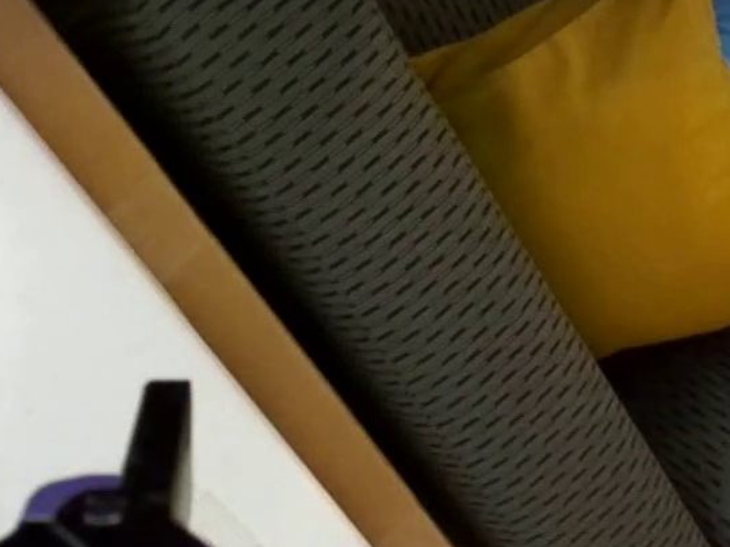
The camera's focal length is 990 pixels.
[INFO] camera range to point (593, 448): 651 millimetres
[INFO] point (695, 203) z-depth: 669 millimetres
[INFO] camera range to point (186, 2): 523 millimetres
[INFO] depth of point (34, 243): 448 millimetres
